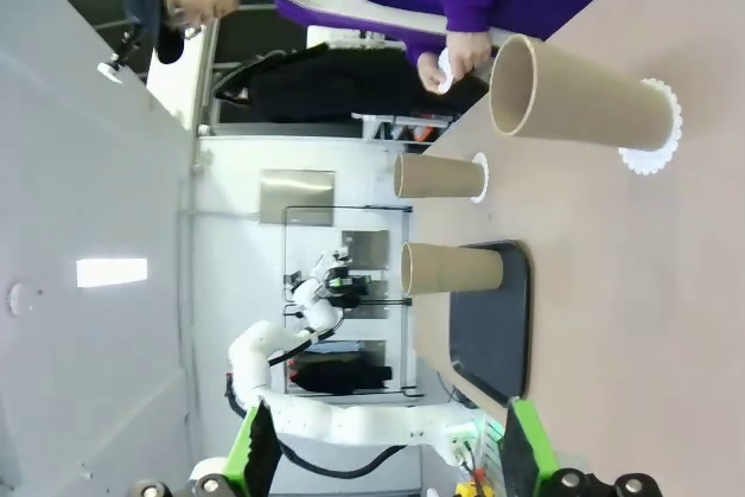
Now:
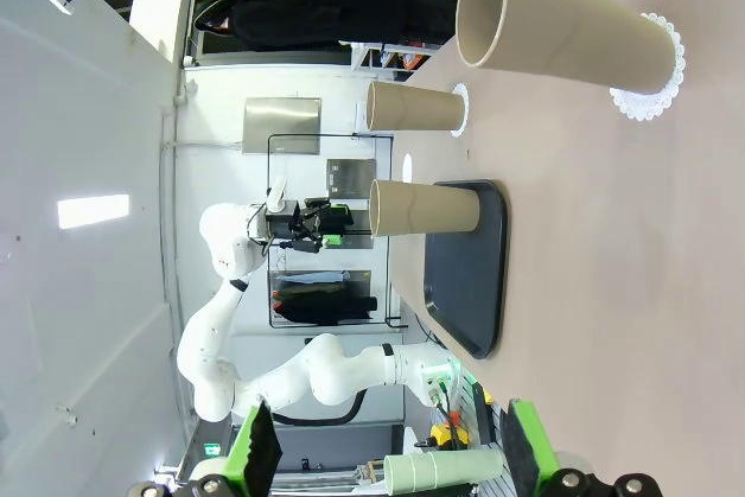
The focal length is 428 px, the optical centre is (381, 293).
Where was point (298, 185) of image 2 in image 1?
[313, 257]
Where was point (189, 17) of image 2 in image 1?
[204, 86]
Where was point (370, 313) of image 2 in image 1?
[385, 383]
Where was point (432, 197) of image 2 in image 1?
[459, 258]
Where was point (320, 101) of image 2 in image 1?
[334, 174]
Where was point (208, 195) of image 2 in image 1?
[224, 264]
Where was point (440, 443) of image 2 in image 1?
out of view
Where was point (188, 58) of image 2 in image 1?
[203, 127]
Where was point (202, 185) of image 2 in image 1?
[218, 254]
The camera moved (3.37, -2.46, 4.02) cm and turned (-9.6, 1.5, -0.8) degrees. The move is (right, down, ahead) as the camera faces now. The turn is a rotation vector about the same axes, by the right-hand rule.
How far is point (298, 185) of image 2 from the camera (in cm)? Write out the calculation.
In image 1: (313, 257)
Lens distortion: small
With the camera's turn undone = (313, 257) rotated by (9.6, -1.5, 0.8) degrees = (300, 182)
Parallax in y = 182 - 185 = -3 px, too small to triangulate
Estimated depth: about 419.8 cm
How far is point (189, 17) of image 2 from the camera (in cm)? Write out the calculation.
In image 1: (204, 86)
Lens distortion: too large to triangulate
Estimated depth: about 343.7 cm
